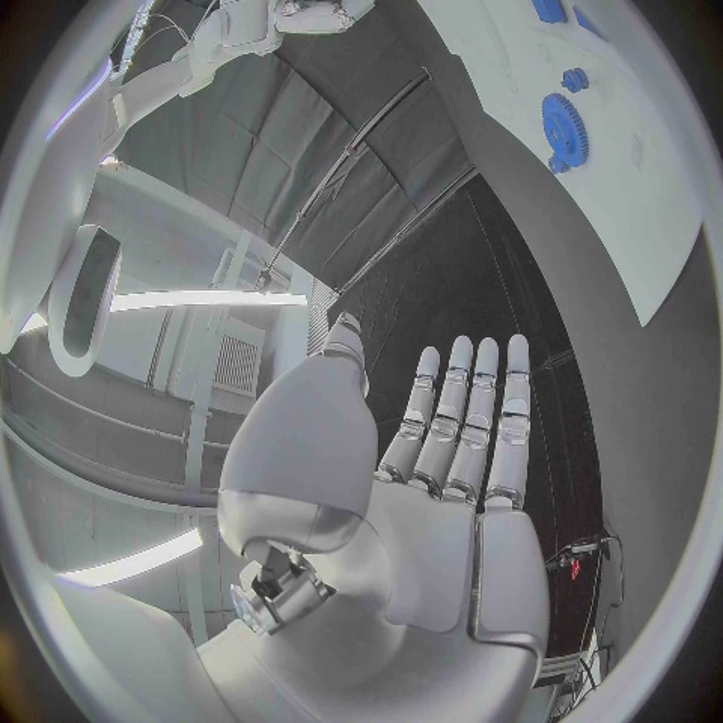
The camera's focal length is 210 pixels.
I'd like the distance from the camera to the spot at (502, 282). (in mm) 673 mm
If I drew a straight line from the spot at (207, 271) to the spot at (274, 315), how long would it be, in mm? 1096 mm
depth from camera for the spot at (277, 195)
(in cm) 96.6 cm
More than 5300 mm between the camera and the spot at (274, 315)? no
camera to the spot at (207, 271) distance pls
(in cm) 211.3 cm
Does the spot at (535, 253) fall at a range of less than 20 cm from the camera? no
